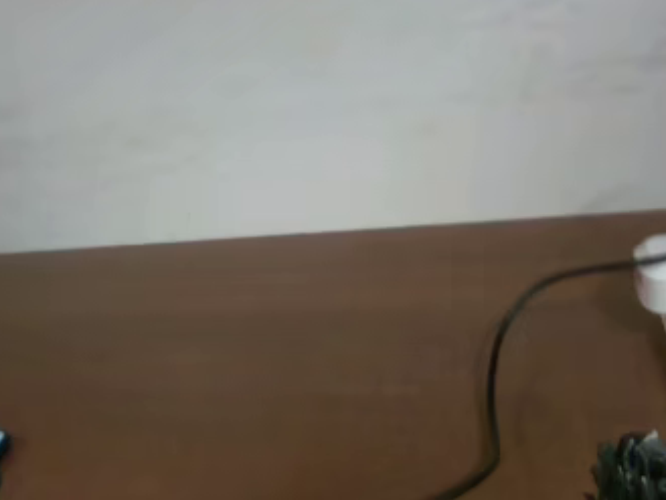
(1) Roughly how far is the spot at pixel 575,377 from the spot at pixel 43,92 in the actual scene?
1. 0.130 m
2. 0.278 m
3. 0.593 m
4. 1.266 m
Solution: 3. 0.593 m
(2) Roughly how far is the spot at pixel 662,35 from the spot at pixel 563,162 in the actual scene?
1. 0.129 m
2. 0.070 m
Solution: 1. 0.129 m
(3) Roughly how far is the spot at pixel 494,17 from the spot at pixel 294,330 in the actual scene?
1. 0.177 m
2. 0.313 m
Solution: 2. 0.313 m
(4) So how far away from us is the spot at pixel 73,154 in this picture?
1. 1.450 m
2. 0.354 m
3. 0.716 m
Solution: 3. 0.716 m
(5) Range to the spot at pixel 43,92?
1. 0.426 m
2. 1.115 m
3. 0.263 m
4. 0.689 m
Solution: 4. 0.689 m
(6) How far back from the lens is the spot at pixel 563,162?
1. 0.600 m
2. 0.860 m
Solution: 1. 0.600 m
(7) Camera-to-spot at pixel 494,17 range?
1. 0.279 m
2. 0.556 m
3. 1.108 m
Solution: 2. 0.556 m
